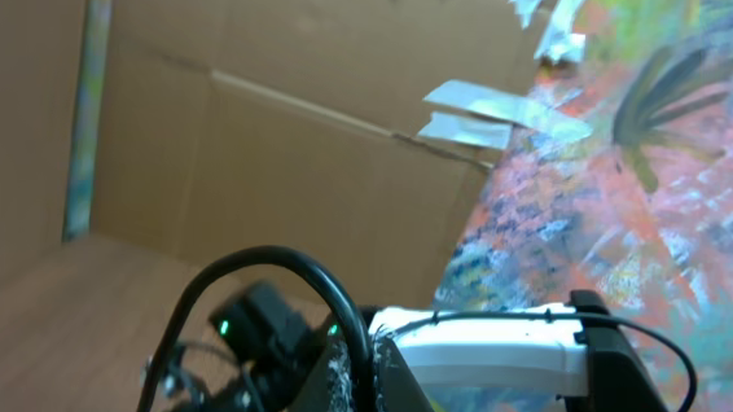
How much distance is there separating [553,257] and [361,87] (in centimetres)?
56.4

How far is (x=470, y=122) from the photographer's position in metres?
0.836

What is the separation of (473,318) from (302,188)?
59.3 centimetres

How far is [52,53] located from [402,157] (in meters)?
0.650

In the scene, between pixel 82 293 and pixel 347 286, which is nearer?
pixel 82 293

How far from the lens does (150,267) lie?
933mm

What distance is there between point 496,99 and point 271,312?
2.029ft

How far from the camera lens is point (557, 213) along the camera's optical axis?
905 mm

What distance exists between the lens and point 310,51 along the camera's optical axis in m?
0.809

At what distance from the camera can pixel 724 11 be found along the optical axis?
74.9cm

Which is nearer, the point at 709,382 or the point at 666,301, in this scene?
the point at 666,301

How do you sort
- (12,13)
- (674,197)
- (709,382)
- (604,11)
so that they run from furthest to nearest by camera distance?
(709,382), (674,197), (604,11), (12,13)

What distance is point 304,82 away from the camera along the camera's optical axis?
2.721 feet

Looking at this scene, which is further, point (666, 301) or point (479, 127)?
point (666, 301)

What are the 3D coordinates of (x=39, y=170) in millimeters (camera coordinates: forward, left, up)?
(780, 609, 66)

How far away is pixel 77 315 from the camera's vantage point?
74.9cm

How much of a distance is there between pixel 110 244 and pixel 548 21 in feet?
3.381

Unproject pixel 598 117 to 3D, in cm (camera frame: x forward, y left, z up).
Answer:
(82.8, -46.2, 17.6)

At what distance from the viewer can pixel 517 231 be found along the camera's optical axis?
36.42 inches

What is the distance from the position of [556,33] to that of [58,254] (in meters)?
1.084

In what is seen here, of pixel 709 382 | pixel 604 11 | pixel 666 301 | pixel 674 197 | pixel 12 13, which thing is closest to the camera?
pixel 12 13

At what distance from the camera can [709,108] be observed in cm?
80.9

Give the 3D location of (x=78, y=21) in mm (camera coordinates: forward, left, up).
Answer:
(755, 519, 332)
